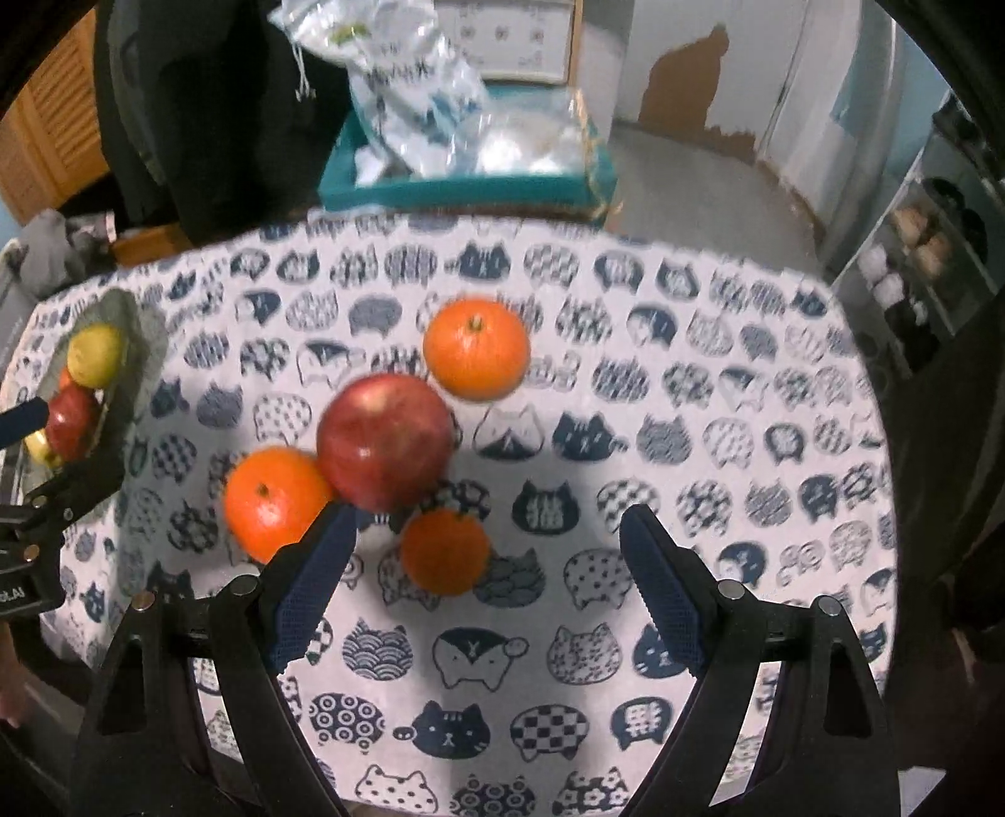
<question>Judging by the image, how wide do you think the red apple at pixel [385, 435] is, in centimeters?</question>
<answer>about 6.7 centimetres</answer>
<question>What's the distance from my viewpoint to the red apple at pixel [385, 435], in centimeters?</question>
<answer>about 17.1 centimetres</answer>
